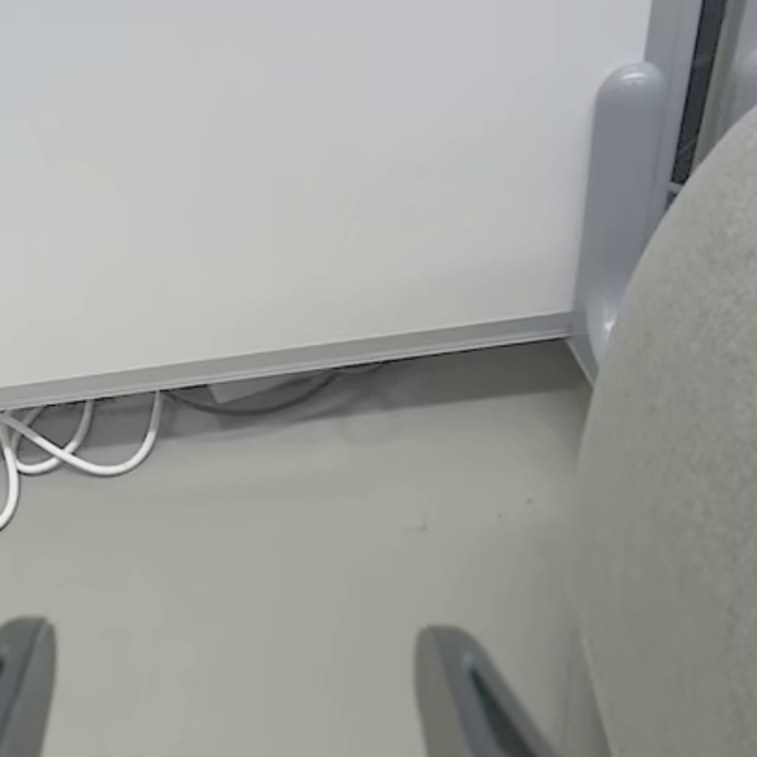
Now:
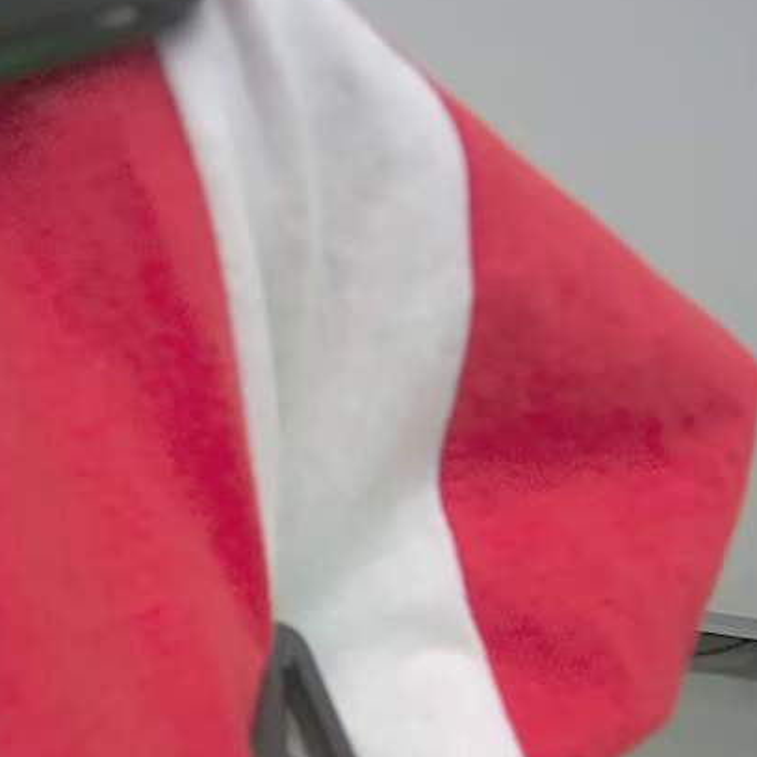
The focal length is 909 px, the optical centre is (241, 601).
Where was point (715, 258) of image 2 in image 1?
out of view
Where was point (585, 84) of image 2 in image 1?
out of view
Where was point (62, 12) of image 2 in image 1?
moved
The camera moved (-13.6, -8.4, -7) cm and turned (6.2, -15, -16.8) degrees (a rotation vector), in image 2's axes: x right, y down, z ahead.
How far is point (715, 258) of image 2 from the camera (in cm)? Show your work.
Match in image 1: out of view, so can't triangulate
Estimated depth: about 56.5 cm
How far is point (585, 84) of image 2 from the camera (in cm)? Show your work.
Match in image 1: out of view, so can't triangulate
Estimated depth: about 53.5 cm
